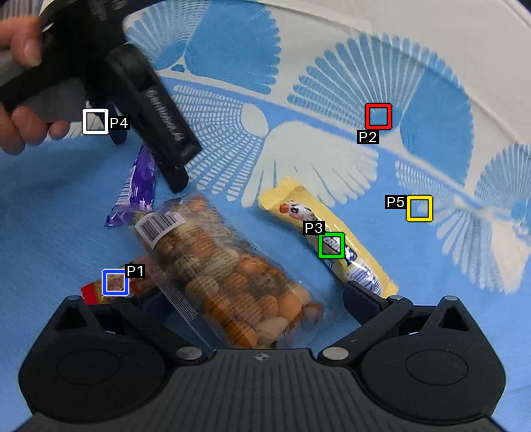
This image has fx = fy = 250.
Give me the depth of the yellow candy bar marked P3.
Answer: 5.8 inches
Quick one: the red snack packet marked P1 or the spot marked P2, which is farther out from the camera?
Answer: The spot marked P2
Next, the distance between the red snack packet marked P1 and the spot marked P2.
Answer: 12.3 inches
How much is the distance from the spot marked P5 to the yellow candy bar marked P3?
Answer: 5.8 inches
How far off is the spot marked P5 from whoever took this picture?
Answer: 8.9 inches
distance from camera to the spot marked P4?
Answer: 9.8 inches
